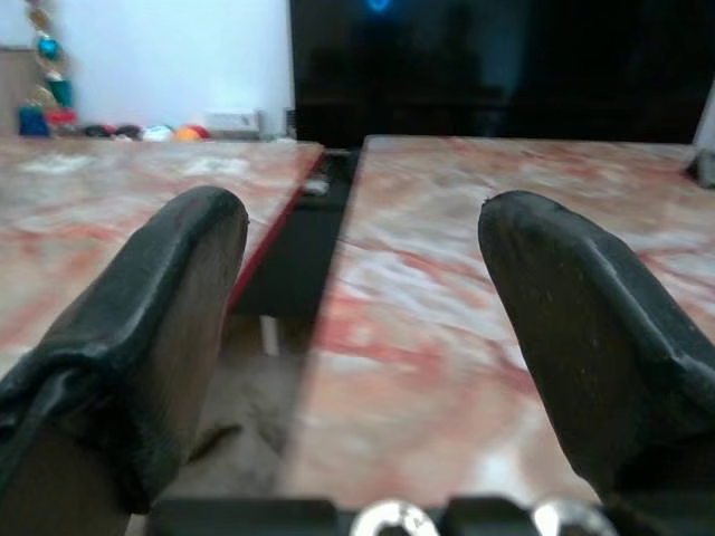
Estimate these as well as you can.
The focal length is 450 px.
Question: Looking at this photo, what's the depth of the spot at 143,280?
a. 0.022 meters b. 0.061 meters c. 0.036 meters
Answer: b

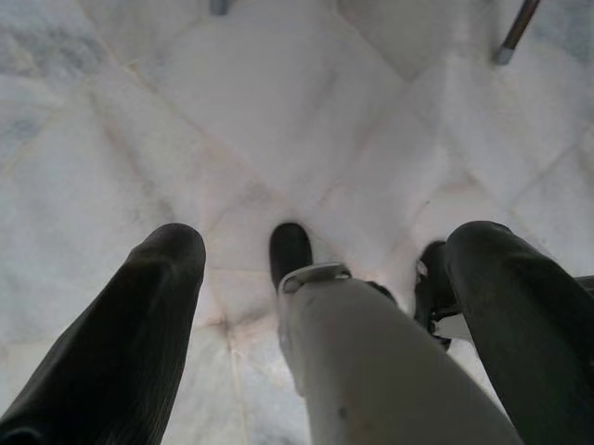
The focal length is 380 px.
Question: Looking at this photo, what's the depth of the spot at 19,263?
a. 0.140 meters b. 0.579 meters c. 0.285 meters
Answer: b

